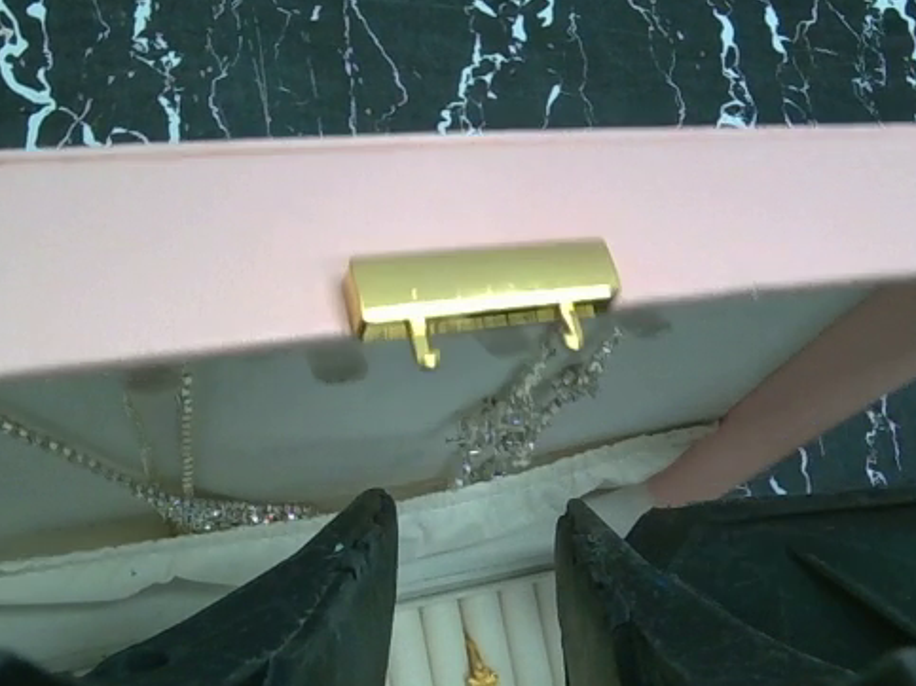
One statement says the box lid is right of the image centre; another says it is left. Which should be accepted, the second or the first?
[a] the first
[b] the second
b
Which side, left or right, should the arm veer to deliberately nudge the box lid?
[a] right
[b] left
b
